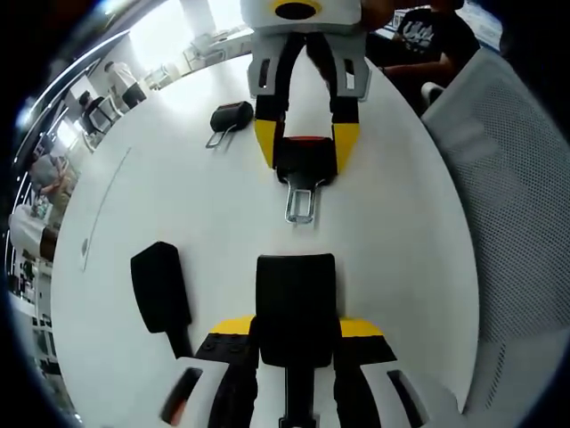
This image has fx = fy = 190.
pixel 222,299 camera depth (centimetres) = 13.3
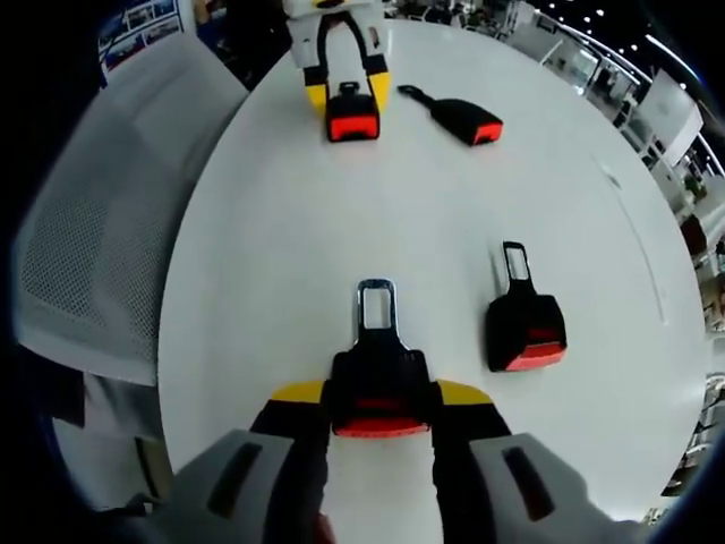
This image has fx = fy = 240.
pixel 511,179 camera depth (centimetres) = 19.3
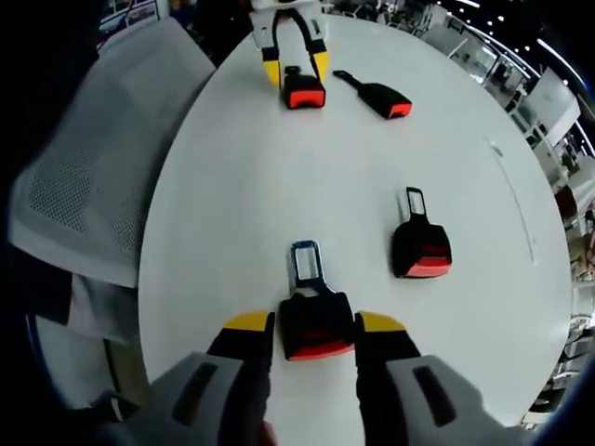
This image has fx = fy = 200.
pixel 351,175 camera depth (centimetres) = 18.9
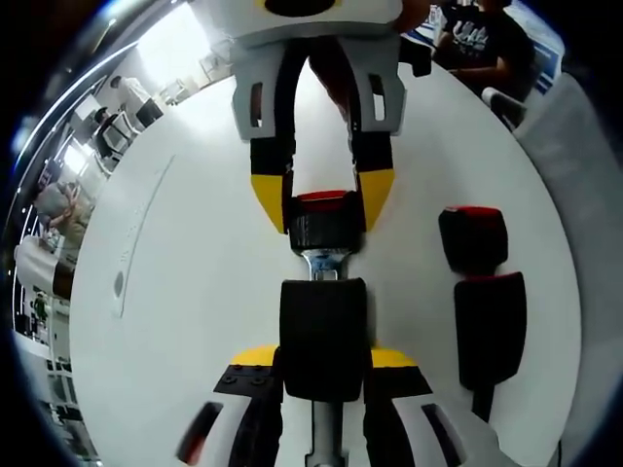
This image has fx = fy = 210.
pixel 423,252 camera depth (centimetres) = 13.9
